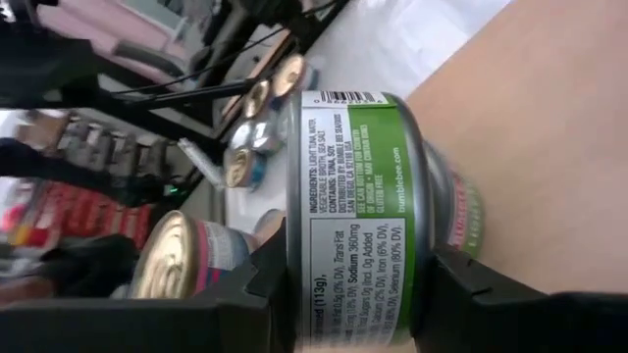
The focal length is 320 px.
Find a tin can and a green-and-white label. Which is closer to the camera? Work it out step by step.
Tin can: at (247, 163), depth ~ 59.7 cm
Green-and-white label: at (356, 176), depth ~ 7.4 cm
Depths: 7.4 < 59.7
Answer: green-and-white label
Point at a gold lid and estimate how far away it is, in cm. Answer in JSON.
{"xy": [258, 96], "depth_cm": 67.2}
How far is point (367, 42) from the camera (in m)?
0.522
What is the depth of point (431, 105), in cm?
18.9
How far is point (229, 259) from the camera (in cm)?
18.8
